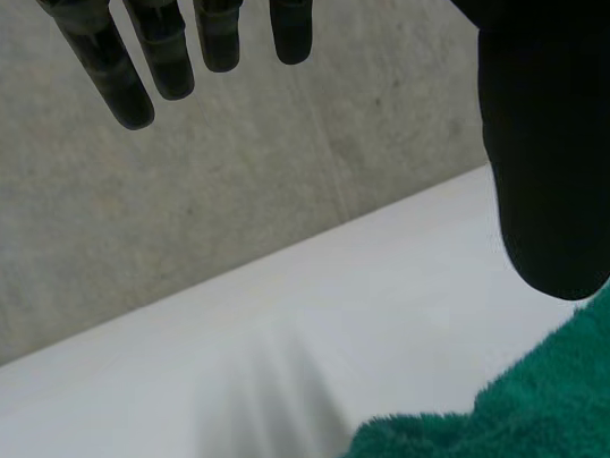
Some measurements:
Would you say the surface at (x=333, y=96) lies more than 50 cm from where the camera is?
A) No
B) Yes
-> B
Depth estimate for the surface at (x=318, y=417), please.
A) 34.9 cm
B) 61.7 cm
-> A
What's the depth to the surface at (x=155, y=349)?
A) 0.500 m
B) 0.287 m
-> A
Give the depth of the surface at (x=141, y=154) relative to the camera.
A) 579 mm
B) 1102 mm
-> A
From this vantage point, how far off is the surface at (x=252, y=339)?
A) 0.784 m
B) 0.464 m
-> B
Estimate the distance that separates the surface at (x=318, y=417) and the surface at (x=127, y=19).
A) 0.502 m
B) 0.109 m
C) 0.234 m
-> A
